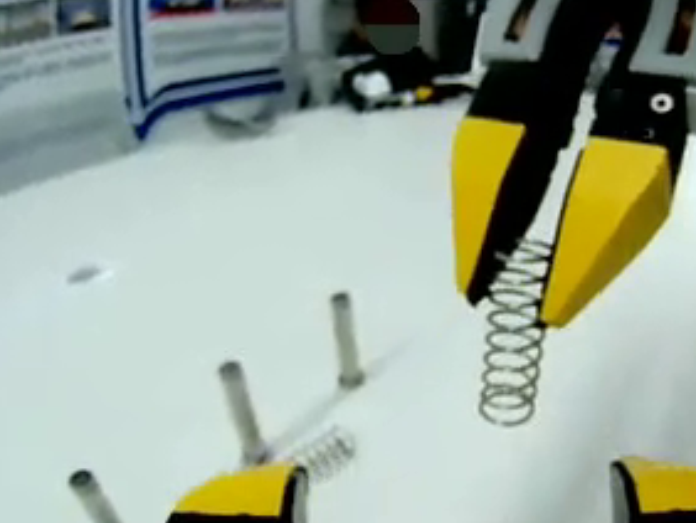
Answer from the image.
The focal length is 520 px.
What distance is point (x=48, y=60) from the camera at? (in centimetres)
175.2 centimetres

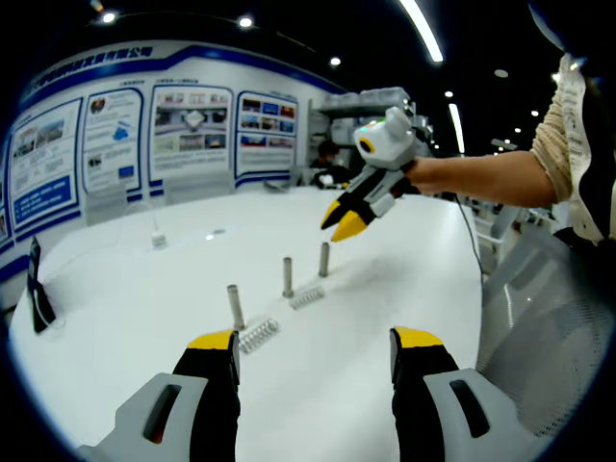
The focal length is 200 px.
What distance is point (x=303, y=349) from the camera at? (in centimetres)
19.1 centimetres

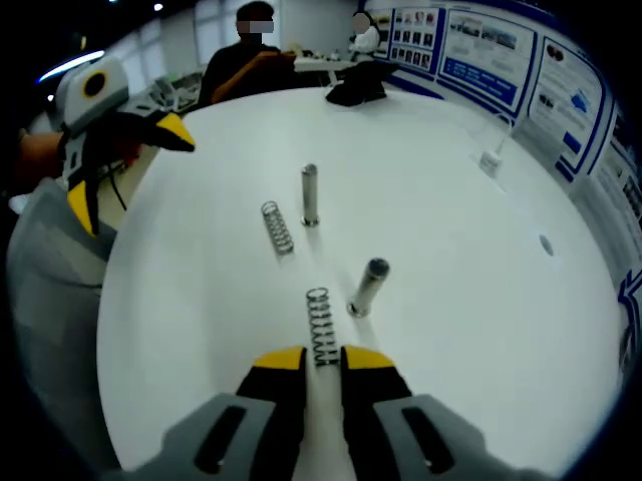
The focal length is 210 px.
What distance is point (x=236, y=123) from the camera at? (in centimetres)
34.0 centimetres

